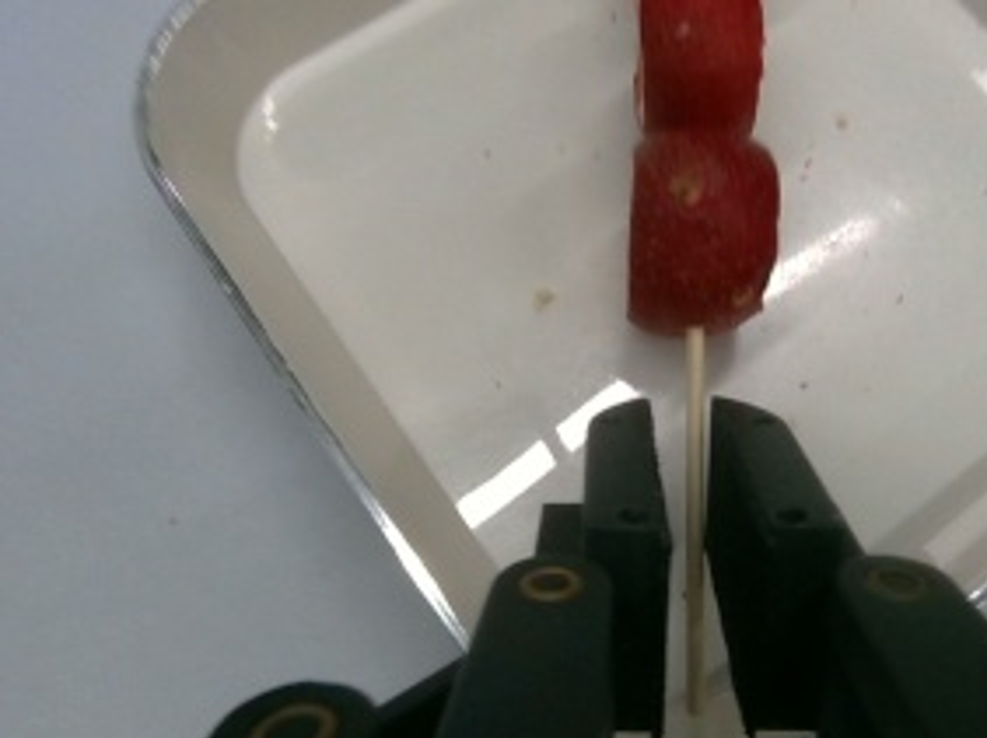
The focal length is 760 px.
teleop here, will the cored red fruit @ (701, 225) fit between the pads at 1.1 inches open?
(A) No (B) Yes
B
